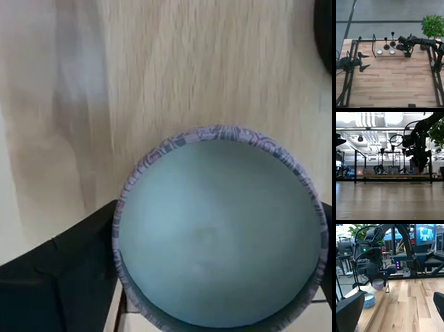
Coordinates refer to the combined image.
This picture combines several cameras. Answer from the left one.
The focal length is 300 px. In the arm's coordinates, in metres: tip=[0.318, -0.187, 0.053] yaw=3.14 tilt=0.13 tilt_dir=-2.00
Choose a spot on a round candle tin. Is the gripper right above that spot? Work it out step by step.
Round candle tin: pixel (219, 226)
Where the gripper would land: (220, 216)
Error right in the image ≈ -0.002 m
Error up in the image ≈ 0.004 m
Image right, in the arm's axes = (cos(yaw), sin(yaw)) = (cos(3.14), sin(3.14)) = (-1.000, 0.002)
Image up, in the arm's axes = (-sin(yaw), cos(yaw)) = (-0.002, -1.000)
Move = error right × image right + error up × image up = -0.002 × (-1.000, 0.002) + 0.004 × (-0.002, -1.000) = (0.002, -0.004) m
New position = tip + move = (0.318, -0.187) + (0.002, -0.004) = (0.320, -0.191) m
Distance to move = √(0.002² + (-0.004)²) = 0.004 m
Lined up (within 0.02 m)? 0.004 < 0.02, so yes
